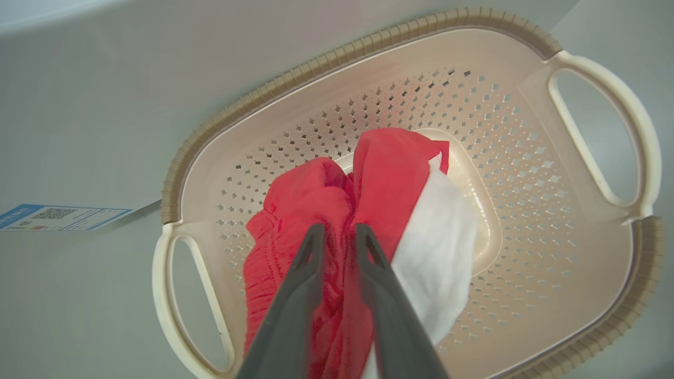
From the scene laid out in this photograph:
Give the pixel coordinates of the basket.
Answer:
(527, 221)

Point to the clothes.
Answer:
(389,168)

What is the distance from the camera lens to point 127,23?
134 mm

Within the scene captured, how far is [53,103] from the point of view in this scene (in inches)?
5.74

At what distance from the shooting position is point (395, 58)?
0.183 meters

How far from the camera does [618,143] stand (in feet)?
1.179

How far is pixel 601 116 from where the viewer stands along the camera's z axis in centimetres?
36.1

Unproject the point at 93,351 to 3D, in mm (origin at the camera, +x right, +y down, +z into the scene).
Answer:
(-249, 152, 250)

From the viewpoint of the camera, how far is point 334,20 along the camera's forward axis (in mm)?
171

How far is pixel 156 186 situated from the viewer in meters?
0.250

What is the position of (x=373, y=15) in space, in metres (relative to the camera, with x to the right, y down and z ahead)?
(0.023, -0.126, 0.170)

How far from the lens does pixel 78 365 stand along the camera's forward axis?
9.81 inches
